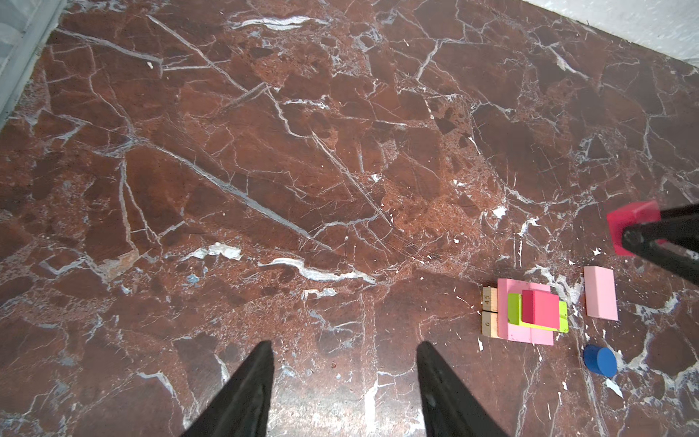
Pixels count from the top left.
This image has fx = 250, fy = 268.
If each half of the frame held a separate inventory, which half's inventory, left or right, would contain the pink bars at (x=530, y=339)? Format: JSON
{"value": "right"}
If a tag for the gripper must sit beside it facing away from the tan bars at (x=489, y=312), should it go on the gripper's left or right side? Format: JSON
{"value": "left"}
